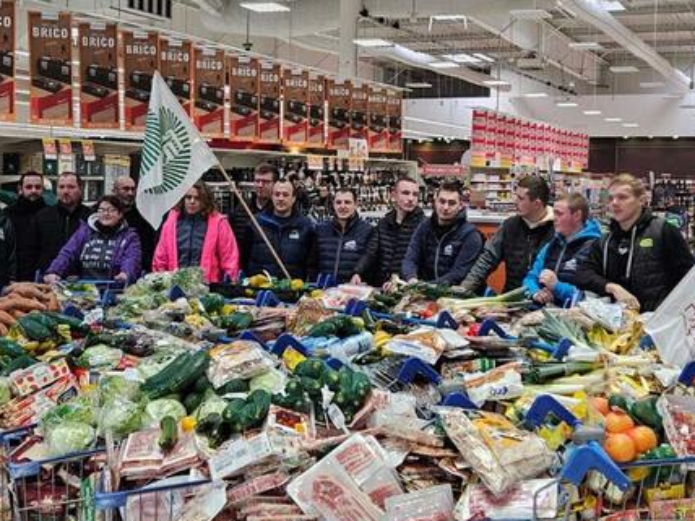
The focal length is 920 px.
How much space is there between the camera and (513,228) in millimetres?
5949

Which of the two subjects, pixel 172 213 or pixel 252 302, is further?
pixel 172 213

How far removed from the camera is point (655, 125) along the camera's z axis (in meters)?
29.4

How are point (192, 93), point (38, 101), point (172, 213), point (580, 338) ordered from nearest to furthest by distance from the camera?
point (580, 338)
point (172, 213)
point (38, 101)
point (192, 93)

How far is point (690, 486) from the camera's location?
2508mm

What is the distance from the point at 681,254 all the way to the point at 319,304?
7.10ft

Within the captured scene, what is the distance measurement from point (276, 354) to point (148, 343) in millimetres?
643

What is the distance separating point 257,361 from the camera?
3.11m

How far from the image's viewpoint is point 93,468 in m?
2.98

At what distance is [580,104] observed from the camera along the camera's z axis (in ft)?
100

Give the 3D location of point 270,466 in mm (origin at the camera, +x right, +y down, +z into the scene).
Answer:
(-203, 545, 2494)

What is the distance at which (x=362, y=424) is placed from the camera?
2654 mm

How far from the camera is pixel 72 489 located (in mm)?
3029

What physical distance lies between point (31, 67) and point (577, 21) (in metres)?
16.7

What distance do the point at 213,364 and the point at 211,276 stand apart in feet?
11.7

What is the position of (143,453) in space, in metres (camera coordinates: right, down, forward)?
(-0.55, 0.52, 2.57)

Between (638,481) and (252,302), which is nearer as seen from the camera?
(638,481)

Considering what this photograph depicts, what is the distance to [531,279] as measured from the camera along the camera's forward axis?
5.21 metres

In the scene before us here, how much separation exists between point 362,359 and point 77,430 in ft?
3.19

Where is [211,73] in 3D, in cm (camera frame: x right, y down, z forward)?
(-157, -217, 1059)

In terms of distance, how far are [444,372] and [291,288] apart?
6.45 ft

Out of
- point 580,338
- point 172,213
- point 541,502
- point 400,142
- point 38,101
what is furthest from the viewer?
point 400,142

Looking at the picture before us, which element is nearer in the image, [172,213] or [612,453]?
[612,453]
